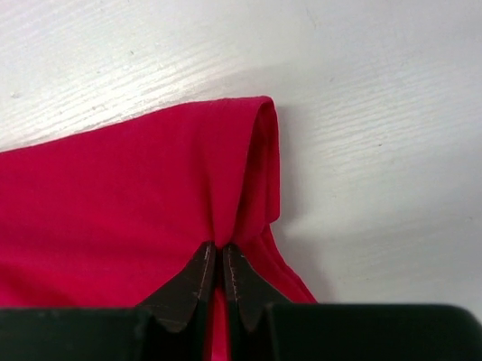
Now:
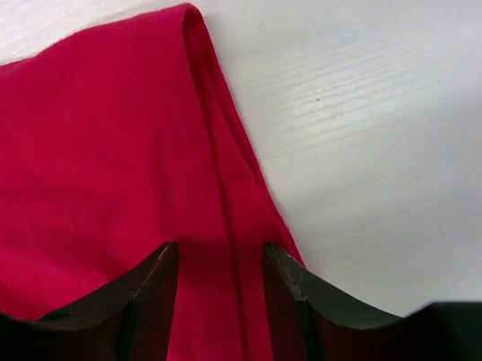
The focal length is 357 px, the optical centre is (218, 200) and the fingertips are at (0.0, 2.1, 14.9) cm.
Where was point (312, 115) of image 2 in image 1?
[374, 158]
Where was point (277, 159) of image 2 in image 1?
[339, 194]
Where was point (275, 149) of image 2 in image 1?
[339, 186]
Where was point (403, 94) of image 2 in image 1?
[459, 142]
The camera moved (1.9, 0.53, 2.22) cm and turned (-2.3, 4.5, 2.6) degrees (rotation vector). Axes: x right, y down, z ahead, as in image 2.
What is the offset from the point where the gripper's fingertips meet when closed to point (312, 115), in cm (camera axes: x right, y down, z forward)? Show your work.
Same point in image 1: (374, 158)
Lens distortion: small
With the camera's turn undone = (374, 158) rotated by (2.3, -4.5, -2.6) degrees = (340, 139)
Disparity in x = 340 − 312 = 28 px
Pixels from centre = 340 − 218 = 122 px
Depth = (focal length × move right − pixels from centre × move ahead) ÷ disparity = (357 × 1.9 − 122 × 2.22) ÷ 28 = (678.3 − 270.84) ÷ 28 = 407.46 ÷ 28 = 14.6 cm
Right of the camera = (x − centre x) × depth ÷ focal length = (312 − 218) × 14.6 ÷ 357 = 3.8 cm
Down from the camera = (y − centre y) × depth ÷ focal length = (115 − 200) × 14.6 ÷ 357 = -3.5 cm
From the fingertips = (right, down, depth) − fingertips = (3.8, -3.5, 14.6) − (0.0, 2.1, 14.9) = (3.8, -5.6, -0.3) cm
Between the fingers? no
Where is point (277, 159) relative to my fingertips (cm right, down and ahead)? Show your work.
Same point in image 1: (339, 194)
Lens distortion: small
With the camera's turn undone = (339, 194) rotated by (2.3, -4.5, -2.6) degrees = (308, 175)
Disparity in x = 308 − 277 = 31 px
Pixels from centre = 308 − 218 = 90 px
Depth = (focal length × move right − pixels from centre × move ahead) ÷ disparity = (357 × 1.9 − 90 × 2.22) ÷ 31 = (678.3 − 199.8) ÷ 31 = 478.5 ÷ 31 = 15.4 cm
Right of the camera = (x − centre x) × depth ÷ focal length = (277 − 218) × 15.4 ÷ 357 = 2.5 cm
Down from the camera = (y − centre y) × depth ÷ focal length = (159 − 200) × 15.4 ÷ 357 = -1.8 cm
From the fingertips = (right, down, depth) − fingertips = (2.5, -1.8, 15.4) − (0.0, 2.1, 14.9) = (2.5, -3.9, 0.5) cm
Between the fingers? no
